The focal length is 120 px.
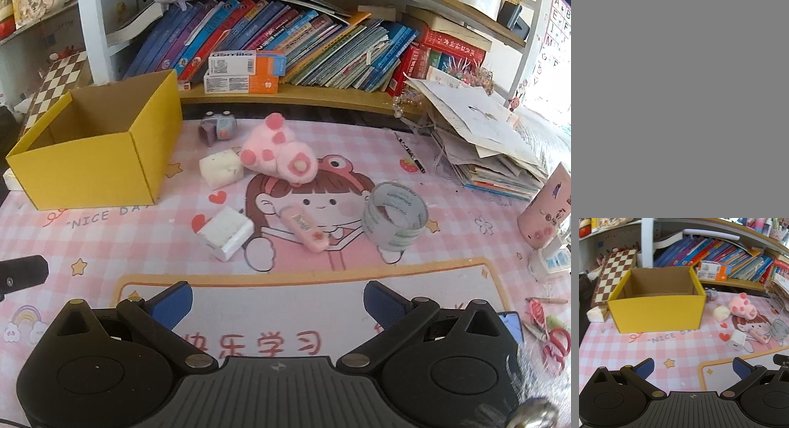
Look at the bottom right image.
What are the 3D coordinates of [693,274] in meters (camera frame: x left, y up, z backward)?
(-0.030, 0.158, -0.371)

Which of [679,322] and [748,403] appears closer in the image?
[748,403]

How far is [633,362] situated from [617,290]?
19.7 cm

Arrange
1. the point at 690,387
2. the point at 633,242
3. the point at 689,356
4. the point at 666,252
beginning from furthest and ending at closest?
the point at 633,242 → the point at 666,252 → the point at 689,356 → the point at 690,387

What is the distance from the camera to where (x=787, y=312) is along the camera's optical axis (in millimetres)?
478

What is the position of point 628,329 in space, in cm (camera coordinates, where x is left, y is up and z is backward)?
(16.0, -1.6, -31.7)

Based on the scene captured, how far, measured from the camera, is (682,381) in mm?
244

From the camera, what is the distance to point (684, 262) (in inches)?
20.05

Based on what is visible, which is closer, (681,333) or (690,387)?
(690,387)

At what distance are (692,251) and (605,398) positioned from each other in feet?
1.85

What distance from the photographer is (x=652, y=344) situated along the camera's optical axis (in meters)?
0.31

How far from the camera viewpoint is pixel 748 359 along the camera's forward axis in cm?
29.1

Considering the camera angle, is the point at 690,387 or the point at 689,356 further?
the point at 689,356

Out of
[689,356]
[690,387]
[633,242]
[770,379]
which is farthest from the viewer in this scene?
[633,242]

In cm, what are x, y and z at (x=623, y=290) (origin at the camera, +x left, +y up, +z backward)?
(19.5, 10.6, -34.1)

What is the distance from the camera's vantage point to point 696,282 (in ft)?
1.10

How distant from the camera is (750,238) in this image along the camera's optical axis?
1.757 feet

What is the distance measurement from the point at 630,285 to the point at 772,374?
489 millimetres

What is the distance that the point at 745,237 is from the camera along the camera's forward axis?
538mm

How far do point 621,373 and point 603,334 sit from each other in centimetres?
31.0

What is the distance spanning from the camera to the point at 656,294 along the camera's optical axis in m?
0.47

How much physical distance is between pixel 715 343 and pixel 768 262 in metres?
0.60

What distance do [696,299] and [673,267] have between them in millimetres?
215
